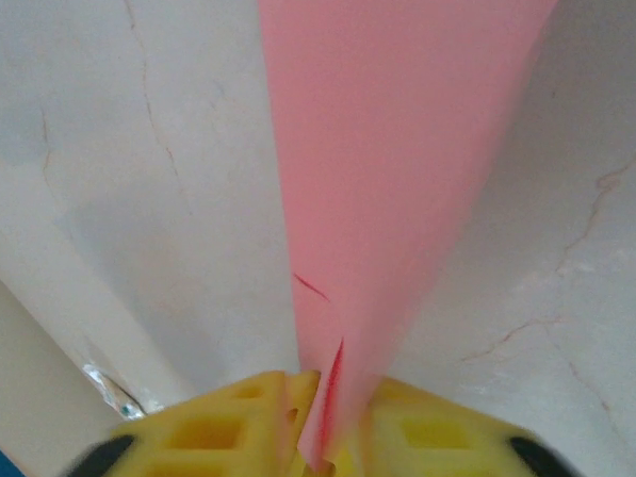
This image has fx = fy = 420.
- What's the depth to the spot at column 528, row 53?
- 9.1 cm
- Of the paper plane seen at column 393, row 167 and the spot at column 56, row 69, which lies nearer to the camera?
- the paper plane seen at column 393, row 167
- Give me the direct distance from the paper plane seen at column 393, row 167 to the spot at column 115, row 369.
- 47.4 cm
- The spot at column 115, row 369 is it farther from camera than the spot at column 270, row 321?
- yep
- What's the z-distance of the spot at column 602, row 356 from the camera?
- 12.0 cm
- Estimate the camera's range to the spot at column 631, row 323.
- 11.0 cm
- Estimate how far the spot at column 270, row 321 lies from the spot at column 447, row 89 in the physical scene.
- 15.0 cm
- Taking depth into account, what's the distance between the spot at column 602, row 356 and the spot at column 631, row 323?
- 1.5 cm
